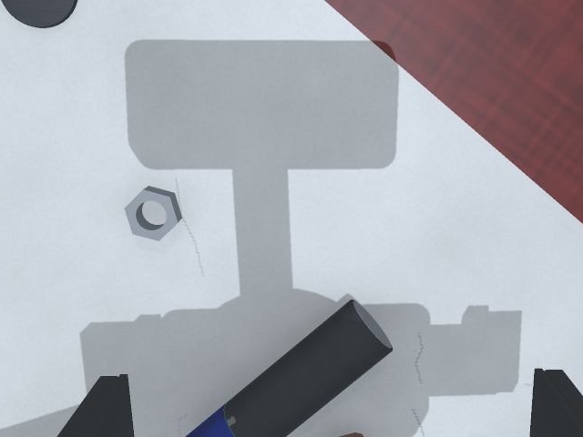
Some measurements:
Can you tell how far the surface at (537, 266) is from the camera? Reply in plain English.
The camera is separated from the surface at (537, 266) by 178 millimeters.
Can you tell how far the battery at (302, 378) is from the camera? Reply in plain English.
The camera is separated from the battery at (302, 378) by 167 millimeters.
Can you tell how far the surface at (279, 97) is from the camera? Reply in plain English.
The camera is separated from the surface at (279, 97) by 169 millimeters.
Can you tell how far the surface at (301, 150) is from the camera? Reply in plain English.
The camera is separated from the surface at (301, 150) by 172 millimeters.
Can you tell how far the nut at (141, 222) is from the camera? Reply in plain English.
The camera is separated from the nut at (141, 222) by 172 millimeters.
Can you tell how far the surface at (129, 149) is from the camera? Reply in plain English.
The camera is separated from the surface at (129, 149) by 172 millimeters.
